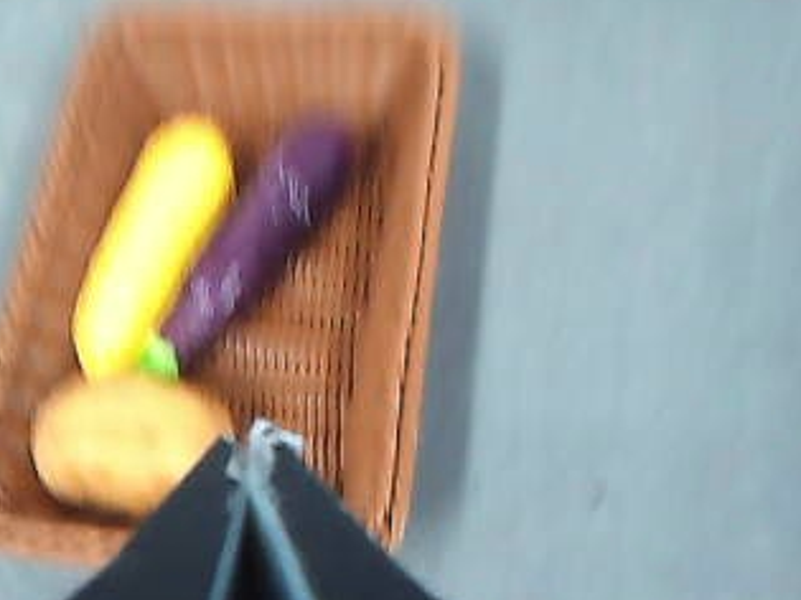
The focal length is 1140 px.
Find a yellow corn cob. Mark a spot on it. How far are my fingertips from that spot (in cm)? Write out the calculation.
Where the fingertips would meet: pixel (270, 517), depth ≈ 12.3 cm
Yellow corn cob: pixel (151, 240), depth ≈ 53.9 cm
Forward = object depth − fingertip depth = 53.9 − 12.3 = 41.6 cm
Right of the fingertips ≈ -5.3 cm
Down from the fingertips ≈ -3.1 cm
Total distance = √(forward² + right² + down²) = √(41.6² + (-5.3)² + (-3.1)²) = 42.1 cm
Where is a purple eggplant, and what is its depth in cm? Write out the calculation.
Pixel: (263, 235)
Edge pixels: (176, 353), (346, 122)
Apparent span = √((346 − 176)² + (353 − 122)²) = 287 px
Actual span ≈ 14.2 cm
Distance from the camera = focal length × actual span / apparent span = 1140 × 14.2 / 287 = 56.4 cm
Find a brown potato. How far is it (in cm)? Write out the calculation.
Pixel: (120, 441)
Edge pixels: (55, 498), (172, 381)
Apparent span = √((172 − 55)² + (498 − 381)²) = 165 px
Actual span ≈ 7.1 cm
Distance from the camera = focal length × actual span / apparent span = 1140 × 7.1 / 165 = 49.1 cm
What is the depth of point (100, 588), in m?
0.092
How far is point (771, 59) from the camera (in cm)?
61.0
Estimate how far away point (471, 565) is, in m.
0.496
